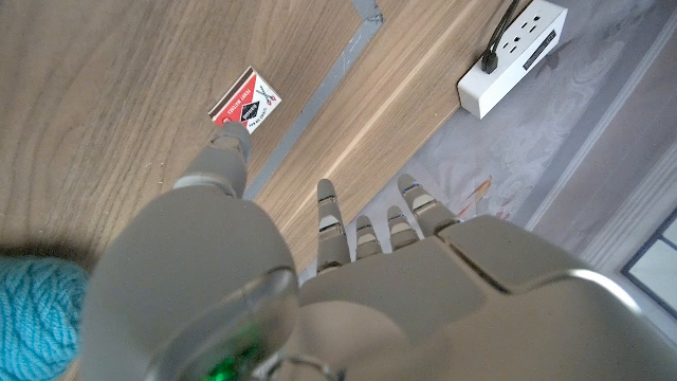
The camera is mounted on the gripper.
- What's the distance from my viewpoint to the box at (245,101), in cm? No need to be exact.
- It's roughly 20 centimeters from the lens.
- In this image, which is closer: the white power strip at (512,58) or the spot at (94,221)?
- The spot at (94,221) is nearer the lens.
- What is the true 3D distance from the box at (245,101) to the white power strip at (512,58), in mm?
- 370 millimeters or so.
